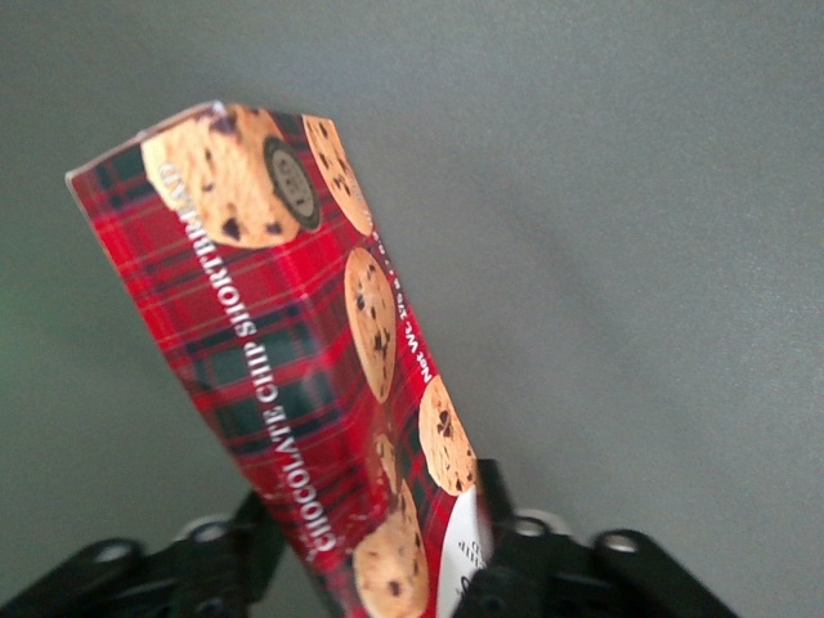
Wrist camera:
* **gripper lateral delta to the box at <278, 335>:** left: 0.014 meters
